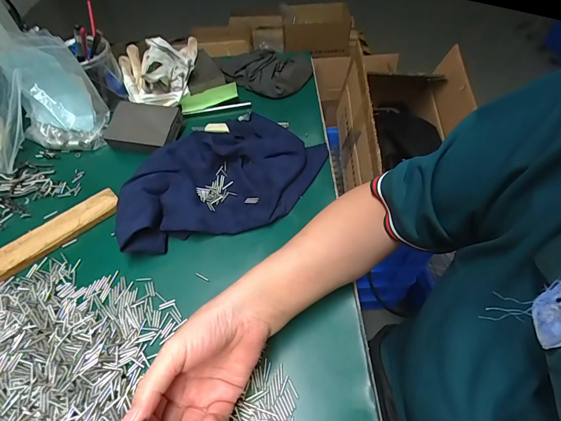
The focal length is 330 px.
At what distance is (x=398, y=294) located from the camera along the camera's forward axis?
961 millimetres

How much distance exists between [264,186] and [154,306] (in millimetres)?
185

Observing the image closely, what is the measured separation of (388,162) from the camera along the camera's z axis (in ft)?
2.633

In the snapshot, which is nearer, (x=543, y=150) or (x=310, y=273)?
(x=543, y=150)

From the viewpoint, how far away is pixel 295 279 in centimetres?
29.5

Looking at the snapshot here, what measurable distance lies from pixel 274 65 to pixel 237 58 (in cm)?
6.8

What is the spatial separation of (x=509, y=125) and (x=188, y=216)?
31.8 cm

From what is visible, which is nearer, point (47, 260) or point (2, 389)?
point (2, 389)

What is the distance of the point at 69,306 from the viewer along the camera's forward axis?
35.1cm

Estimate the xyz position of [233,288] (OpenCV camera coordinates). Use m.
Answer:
(-0.040, 0.066, 0.277)

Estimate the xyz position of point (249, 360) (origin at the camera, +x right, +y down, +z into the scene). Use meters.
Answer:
(-0.026, 0.123, 0.268)

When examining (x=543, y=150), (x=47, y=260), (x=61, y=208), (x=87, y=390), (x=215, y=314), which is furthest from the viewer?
(x=61, y=208)

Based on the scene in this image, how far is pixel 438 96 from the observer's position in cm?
66.4

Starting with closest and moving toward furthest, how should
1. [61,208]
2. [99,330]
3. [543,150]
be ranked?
[543,150] → [99,330] → [61,208]

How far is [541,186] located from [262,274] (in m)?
0.208

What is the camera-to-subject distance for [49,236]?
1.286 ft

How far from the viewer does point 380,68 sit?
3.654 feet

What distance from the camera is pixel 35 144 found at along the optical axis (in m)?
0.499

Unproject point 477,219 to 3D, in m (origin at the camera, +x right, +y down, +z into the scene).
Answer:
(0.143, 0.007, 0.237)

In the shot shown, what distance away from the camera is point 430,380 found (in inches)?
9.69

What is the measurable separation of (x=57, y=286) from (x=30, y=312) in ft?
0.114

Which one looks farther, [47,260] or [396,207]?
[47,260]

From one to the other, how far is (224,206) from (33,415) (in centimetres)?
26.9
